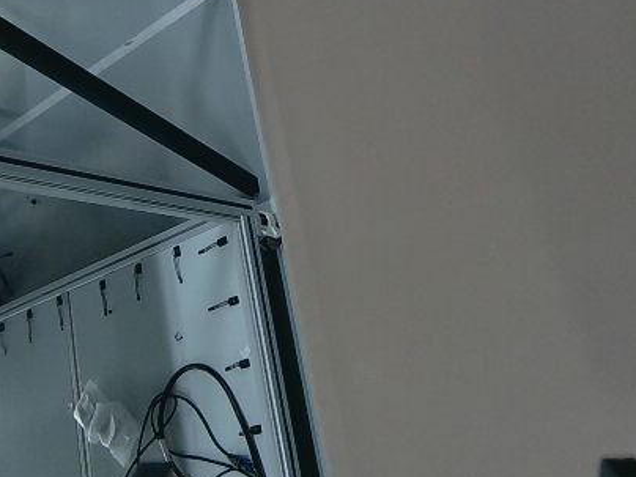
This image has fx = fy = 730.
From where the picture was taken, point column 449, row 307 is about 43.5 centimeters away.
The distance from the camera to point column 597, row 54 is 39.6 centimeters.
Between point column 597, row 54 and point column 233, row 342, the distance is 86.5 centimeters.
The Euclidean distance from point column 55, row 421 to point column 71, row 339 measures 15.1 centimeters.
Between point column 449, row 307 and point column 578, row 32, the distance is 17.3 centimeters.
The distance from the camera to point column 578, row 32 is 40.2 centimeters.
